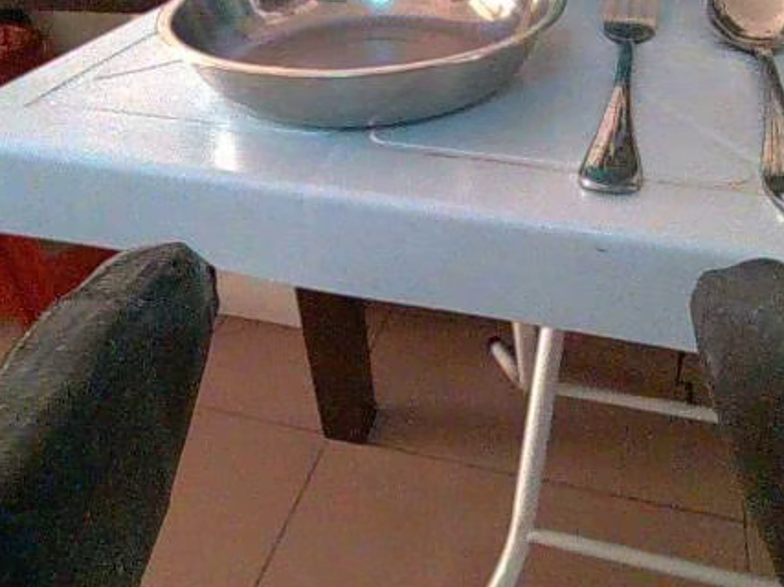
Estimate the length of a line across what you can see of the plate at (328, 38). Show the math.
Real size: about 13.7 cm
Opposite edges: (157, 36), (537, 41)
Apparent size = sqrt((537 - 157)^2 + (41 - 36)^2) = 380 px
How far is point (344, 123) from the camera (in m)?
0.26
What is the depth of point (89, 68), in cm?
33.1
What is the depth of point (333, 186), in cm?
23.2
